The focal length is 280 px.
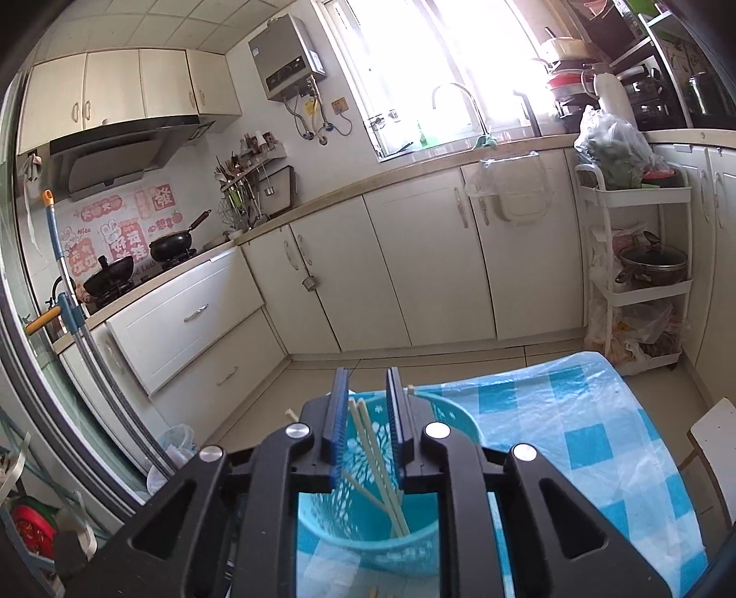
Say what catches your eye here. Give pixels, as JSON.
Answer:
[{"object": "white trolley", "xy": [640, 276]}, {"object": "basket", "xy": [368, 543]}]

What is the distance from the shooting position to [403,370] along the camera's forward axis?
46.95 inches

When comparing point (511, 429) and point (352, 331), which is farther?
point (352, 331)

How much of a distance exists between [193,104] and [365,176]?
120.3 centimetres

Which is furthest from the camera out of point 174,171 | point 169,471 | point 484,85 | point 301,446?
point 174,171

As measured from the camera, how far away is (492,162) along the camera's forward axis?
64.1 cm

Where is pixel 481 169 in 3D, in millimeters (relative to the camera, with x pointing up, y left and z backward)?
(417, -342, -731)

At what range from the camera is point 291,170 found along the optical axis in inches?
61.23

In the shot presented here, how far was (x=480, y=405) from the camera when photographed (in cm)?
35.8

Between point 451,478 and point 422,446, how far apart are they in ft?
0.054

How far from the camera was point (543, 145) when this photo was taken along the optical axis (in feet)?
2.132

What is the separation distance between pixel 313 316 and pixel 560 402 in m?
1.164

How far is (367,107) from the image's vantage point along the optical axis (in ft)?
4.221

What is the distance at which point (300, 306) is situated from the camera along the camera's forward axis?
1333 millimetres

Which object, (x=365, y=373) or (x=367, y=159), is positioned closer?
(x=365, y=373)

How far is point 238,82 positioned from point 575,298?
92.52 inches

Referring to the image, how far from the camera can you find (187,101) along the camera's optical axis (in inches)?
42.65

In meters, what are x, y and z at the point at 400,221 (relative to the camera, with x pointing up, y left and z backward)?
(0.308, -0.116, -0.970)
